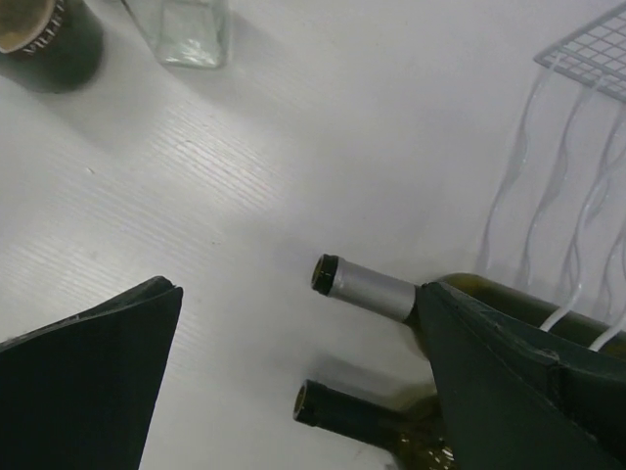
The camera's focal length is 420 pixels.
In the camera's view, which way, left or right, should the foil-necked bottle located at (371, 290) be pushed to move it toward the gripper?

left

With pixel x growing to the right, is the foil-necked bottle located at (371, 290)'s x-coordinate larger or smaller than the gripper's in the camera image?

larger

